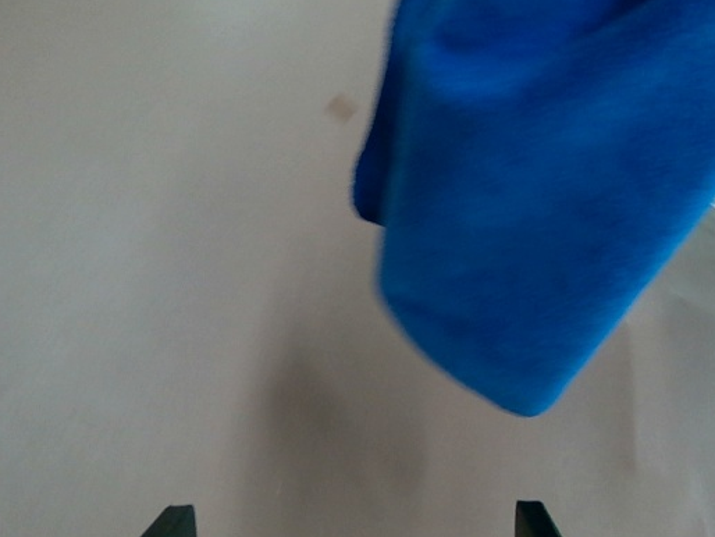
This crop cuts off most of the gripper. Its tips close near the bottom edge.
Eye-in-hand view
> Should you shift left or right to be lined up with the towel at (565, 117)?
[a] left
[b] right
[b] right
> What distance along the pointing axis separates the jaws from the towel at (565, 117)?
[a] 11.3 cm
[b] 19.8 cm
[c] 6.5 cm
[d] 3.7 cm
[d] 3.7 cm
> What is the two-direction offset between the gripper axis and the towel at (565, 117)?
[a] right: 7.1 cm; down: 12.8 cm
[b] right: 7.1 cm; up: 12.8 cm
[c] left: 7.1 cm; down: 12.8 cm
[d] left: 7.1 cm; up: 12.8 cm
[b] right: 7.1 cm; up: 12.8 cm
